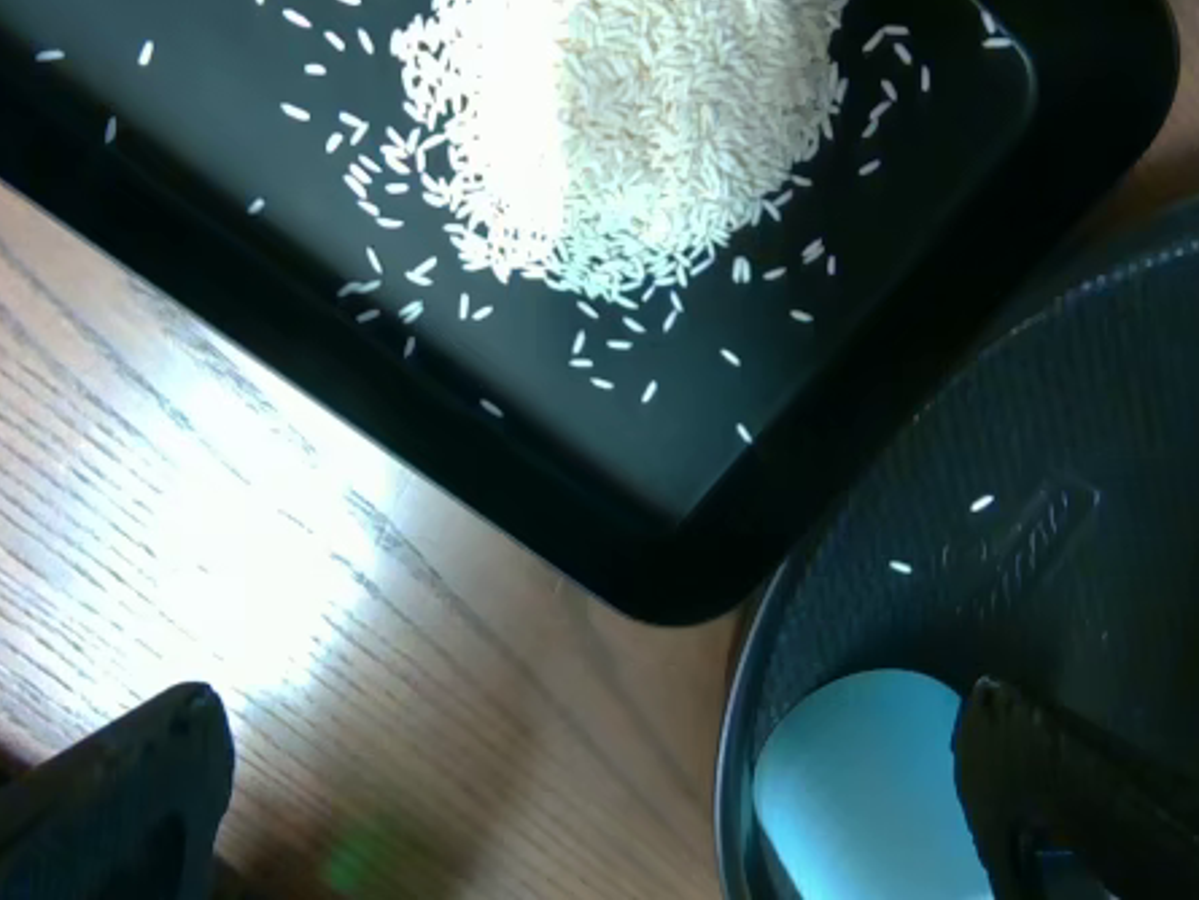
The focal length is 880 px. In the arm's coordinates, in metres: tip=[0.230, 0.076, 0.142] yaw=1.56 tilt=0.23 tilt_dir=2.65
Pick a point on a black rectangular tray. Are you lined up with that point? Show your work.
Black rectangular tray: pixel (664, 510)
Where the gripper would land: (533, 405)
Gap right in the picture ~ 0.037 m
Gap up in the picture ~ -0.032 m
Picture right, in the arm's axes = (cos(yaw), sin(yaw)) = (cos(1.56), sin(1.56)) = (0.011, 1.000)
Picture up, in the arm's axes = (-sin(yaw), cos(yaw)) = (-1.000, 0.011)
Move = gap right * picture right + gap up * picture up = 0.037 * (0.011, 1.000) + (-0.032) * (-1.000, 0.011) = (0.032, 0.037) m
Target = tip + move = (0.230, 0.076) + (0.032, 0.037) = (0.262, 0.113) m
Distance to move = sqrt(0.032**2 + 0.037**2) = 0.049 m
Lined up (within 0.02 m)? 0.049 >= 0.02, so no
